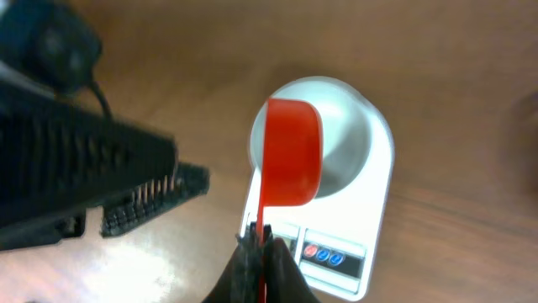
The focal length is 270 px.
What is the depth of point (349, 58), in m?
0.353
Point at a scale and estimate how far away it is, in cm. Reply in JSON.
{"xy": [328, 228], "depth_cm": 29.9}
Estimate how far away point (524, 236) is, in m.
0.254
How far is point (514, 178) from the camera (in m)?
0.265
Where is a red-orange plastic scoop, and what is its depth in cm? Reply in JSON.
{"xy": [294, 133], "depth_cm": 12.3}
